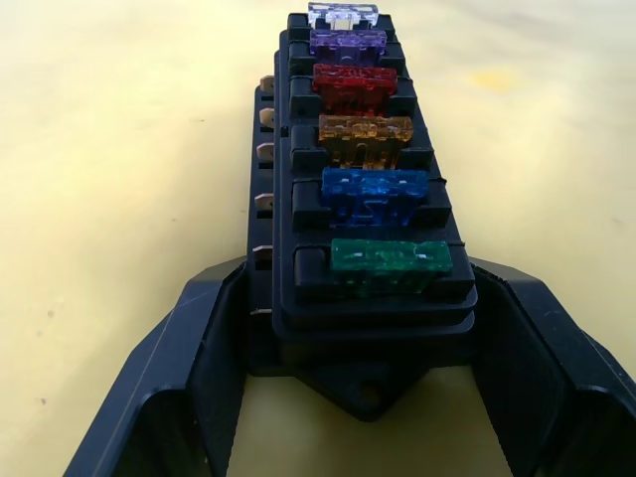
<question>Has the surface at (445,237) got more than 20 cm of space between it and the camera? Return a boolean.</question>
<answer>false</answer>
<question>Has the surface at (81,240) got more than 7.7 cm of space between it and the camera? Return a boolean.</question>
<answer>true</answer>
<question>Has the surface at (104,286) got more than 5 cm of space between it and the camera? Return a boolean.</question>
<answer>true</answer>
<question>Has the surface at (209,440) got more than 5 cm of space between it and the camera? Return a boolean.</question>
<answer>true</answer>
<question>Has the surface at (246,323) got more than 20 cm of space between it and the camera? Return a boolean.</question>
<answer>false</answer>
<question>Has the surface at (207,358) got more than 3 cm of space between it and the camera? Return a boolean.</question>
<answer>true</answer>
